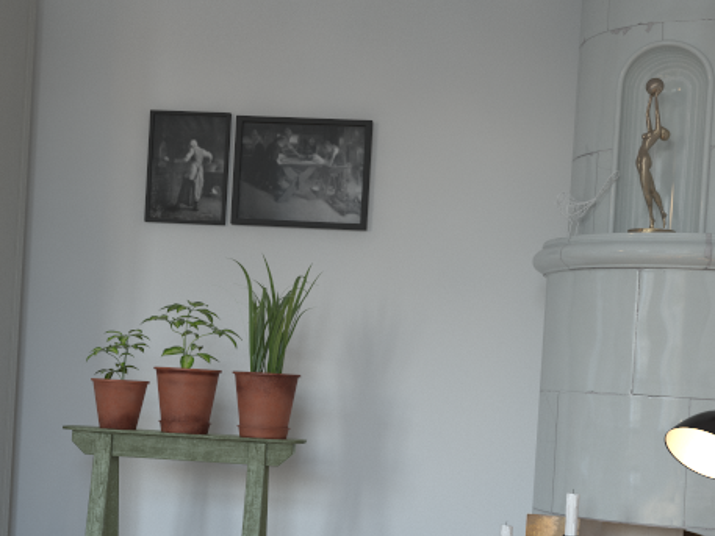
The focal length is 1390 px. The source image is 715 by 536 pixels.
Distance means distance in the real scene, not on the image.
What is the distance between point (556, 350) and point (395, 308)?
717 mm

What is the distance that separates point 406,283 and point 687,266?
1.05 metres

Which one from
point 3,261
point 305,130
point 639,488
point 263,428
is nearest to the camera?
point 639,488

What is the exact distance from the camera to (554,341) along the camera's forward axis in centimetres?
366

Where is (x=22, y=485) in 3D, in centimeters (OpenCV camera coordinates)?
(-104, 67, 424)

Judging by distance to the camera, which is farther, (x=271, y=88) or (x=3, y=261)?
(x=271, y=88)

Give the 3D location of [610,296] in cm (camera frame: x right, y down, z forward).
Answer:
(63, 7, 350)

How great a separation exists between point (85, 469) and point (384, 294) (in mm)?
1071

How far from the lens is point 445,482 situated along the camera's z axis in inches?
165

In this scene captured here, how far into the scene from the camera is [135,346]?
3791 mm

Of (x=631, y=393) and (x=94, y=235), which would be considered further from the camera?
(x=94, y=235)

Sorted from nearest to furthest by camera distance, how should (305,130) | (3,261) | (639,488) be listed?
1. (639,488)
2. (3,261)
3. (305,130)

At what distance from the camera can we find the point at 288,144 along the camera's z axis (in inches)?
168

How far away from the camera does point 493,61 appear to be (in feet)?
14.1

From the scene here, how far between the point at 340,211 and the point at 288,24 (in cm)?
60

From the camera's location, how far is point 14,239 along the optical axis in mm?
4102

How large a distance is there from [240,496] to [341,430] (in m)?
0.37

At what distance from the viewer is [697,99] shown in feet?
11.8

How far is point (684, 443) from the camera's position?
2502mm

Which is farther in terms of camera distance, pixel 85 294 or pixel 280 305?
pixel 85 294

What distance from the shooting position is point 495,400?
4195 mm

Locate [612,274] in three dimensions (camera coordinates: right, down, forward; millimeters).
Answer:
(631, 19, 3506)

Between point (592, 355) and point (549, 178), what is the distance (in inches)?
34.4
